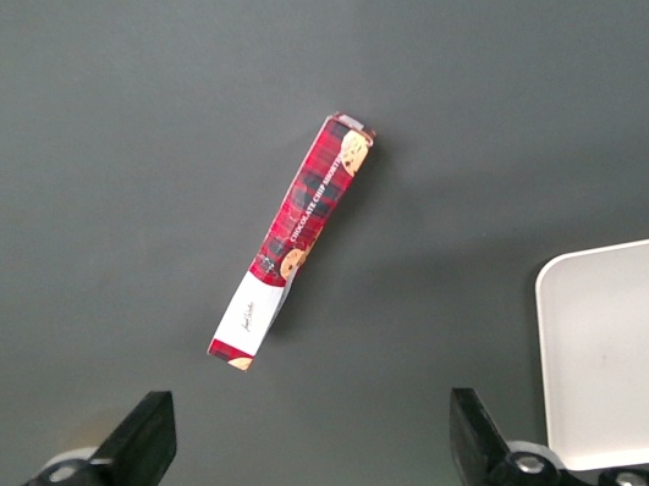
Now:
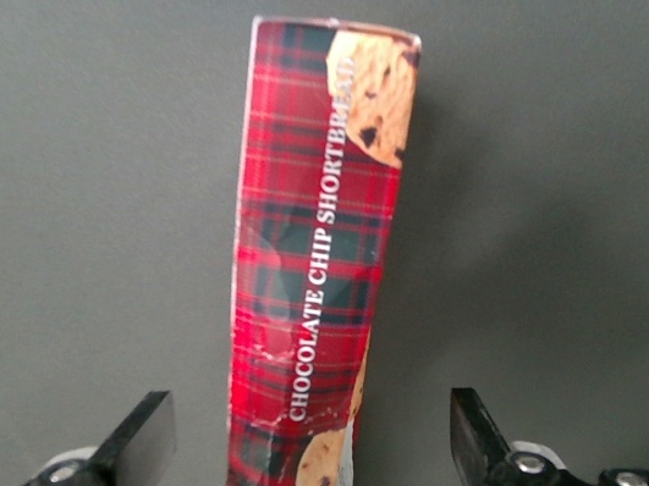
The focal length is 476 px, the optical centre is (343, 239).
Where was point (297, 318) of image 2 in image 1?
[304, 209]
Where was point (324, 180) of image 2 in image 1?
[329, 171]
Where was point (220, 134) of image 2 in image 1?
[290, 125]
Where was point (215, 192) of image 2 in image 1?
[278, 148]
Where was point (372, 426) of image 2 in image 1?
[304, 276]
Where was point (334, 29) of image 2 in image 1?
[350, 128]
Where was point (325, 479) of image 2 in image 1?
[291, 265]
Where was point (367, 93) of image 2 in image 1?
[352, 151]
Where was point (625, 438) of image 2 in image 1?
[409, 321]
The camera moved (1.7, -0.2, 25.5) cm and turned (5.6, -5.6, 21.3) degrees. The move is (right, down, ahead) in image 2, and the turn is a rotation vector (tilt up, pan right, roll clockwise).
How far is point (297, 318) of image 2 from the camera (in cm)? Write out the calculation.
Same point in image 1: (304, 209)
Lens distortion: small
Without the rotation = (304, 209) rotated by (-5.6, 5.6, -21.3) degrees = (350, 262)
Shift in y = 262 - 318 = -56 px
Pixels from centre = 262 - 239 = 23 px
Depth = (focal length × move down - pixels from centre × move ahead) / shift = (476 × (-0.2) - 23 × 25.5) / (-56) = (-95.2 - 586.5) / (-56) = -681.7 / (-56) = 12.2 cm
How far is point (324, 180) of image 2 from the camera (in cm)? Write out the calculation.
Same point in image 1: (329, 171)
Lens distortion: small
Without the rotation = (329, 171) rotated by (-5.6, 5.6, -21.3) degrees = (359, 218)
Shift in y = 218 - 180 = 38 px
Pixels from centre = 218 - 239 = -21 px
Depth = (focal length × move down - pixels from centre × move ahead) / shift = (476 × (-0.2) - (-21) × 25.5) / 38 = (-95.2 - (-535.5)) / 38 = 440.3 / 38 = 11.6 cm
